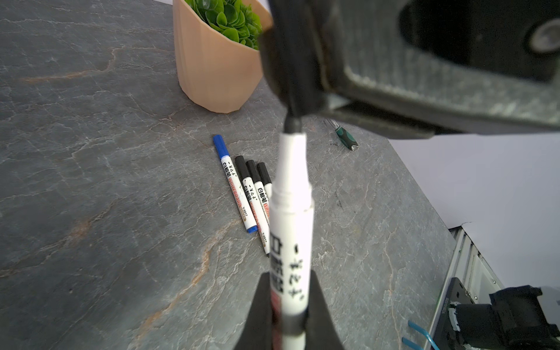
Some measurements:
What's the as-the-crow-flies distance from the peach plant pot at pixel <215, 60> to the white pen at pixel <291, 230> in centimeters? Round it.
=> approx. 24 cm
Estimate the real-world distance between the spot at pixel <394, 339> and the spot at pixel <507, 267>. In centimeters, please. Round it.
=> approx. 53 cm
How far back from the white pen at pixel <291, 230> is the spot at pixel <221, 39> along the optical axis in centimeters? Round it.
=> approx. 15 cm
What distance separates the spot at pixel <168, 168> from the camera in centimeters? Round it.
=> approx. 24 cm
